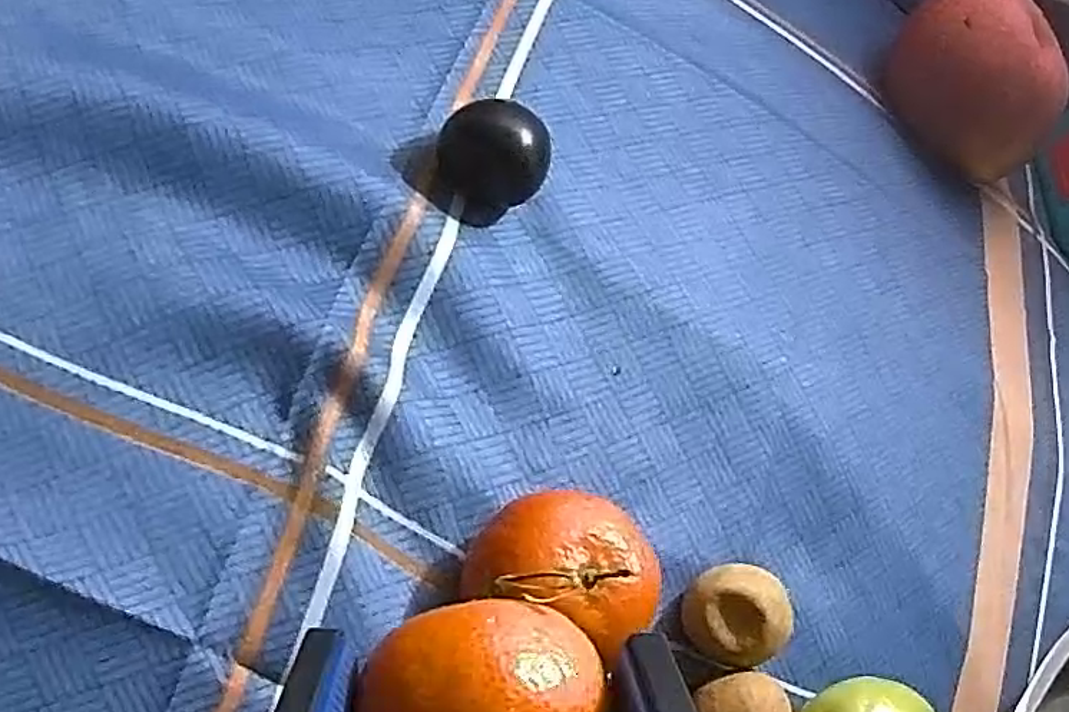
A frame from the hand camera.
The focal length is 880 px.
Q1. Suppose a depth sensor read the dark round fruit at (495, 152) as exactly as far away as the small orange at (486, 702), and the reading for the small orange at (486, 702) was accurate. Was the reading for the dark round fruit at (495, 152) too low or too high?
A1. Too low

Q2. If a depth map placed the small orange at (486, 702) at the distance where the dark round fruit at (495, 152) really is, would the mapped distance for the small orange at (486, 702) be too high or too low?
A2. Too high

